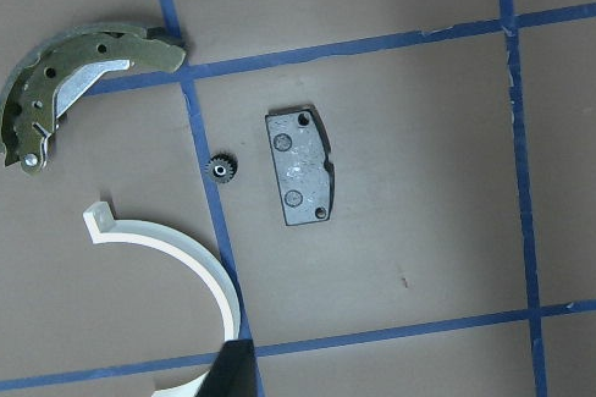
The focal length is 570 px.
The Euclidean distance from the gripper fingertips to the small black toothed bearing gear at (x=222, y=166) is 11.7 inches.
